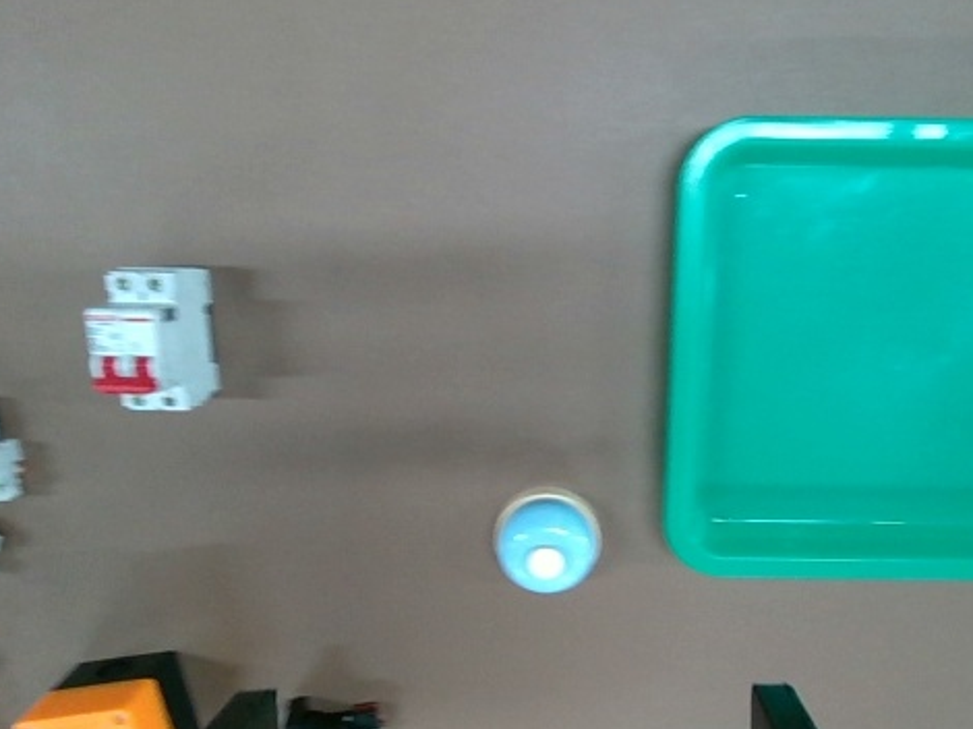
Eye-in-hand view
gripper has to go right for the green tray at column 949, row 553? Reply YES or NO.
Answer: YES
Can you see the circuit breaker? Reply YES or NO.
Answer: YES
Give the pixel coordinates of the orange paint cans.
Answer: The camera can't see the orange paint cans from here.
